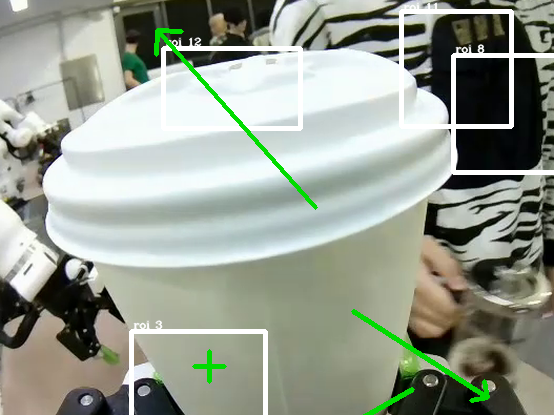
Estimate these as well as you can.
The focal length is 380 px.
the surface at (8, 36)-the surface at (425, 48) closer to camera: surface at (425, 48)
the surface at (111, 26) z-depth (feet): 17.2
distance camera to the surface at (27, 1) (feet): 11.7
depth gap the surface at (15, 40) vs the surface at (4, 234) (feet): 13.3
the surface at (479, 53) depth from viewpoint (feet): 1.3
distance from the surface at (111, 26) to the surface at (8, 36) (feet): 5.6
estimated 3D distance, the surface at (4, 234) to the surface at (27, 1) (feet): 16.1
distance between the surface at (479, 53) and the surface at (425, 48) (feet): 0.2
